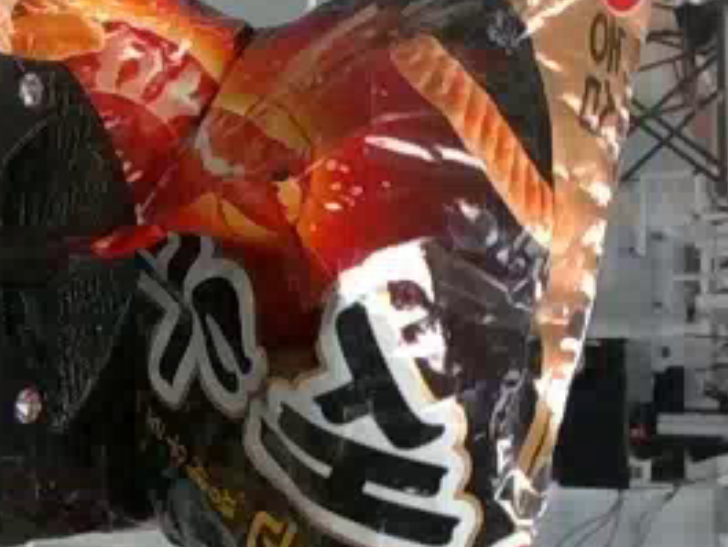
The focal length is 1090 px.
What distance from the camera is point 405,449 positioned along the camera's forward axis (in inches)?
6.17

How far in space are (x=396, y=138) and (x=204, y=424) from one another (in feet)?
0.17

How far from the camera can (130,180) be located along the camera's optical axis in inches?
6.90

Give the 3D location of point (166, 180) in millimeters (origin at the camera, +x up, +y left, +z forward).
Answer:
(15, 31, 178)

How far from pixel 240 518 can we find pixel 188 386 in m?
0.02

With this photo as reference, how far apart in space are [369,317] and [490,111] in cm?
3.7

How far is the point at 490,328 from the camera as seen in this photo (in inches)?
6.34

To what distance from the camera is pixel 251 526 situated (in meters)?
0.17

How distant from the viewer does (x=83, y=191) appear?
165 mm

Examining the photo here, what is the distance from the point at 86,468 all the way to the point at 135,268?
32 millimetres

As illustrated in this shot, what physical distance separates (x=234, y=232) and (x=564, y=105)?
0.06 m

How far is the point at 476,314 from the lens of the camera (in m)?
0.16

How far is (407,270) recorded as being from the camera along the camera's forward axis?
0.15 metres

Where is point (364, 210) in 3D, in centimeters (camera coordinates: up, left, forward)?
(0.9, 0.0, 15.6)

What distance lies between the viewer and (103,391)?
17.5 cm

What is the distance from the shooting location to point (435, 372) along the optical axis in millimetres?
157

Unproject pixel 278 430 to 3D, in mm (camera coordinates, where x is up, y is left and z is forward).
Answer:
(-23, 12, 161)

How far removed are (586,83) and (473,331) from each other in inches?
1.89
